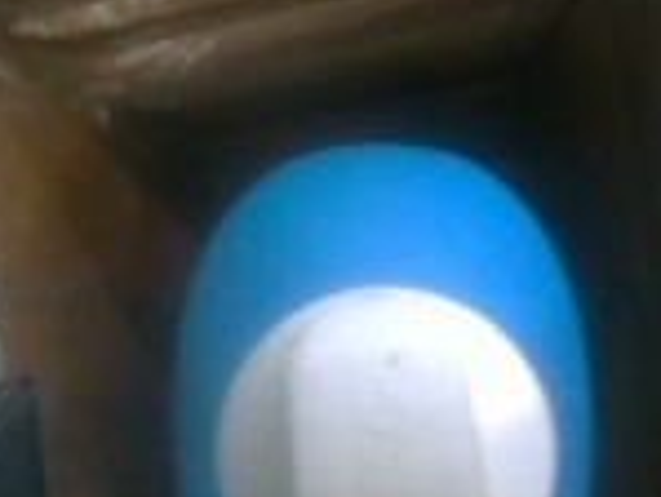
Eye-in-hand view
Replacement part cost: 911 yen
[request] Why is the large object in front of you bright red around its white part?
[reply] It isn't red; the area around the white part is blue.
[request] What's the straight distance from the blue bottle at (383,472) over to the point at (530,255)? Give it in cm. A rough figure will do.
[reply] approx. 4 cm
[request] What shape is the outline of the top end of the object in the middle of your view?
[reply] Rounded, like a dome
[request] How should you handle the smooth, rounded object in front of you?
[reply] Grip it gently but firmly by its sides, since its smooth surface could slip.
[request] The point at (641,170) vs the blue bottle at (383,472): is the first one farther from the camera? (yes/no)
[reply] yes
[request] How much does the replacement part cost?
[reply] 911 yen
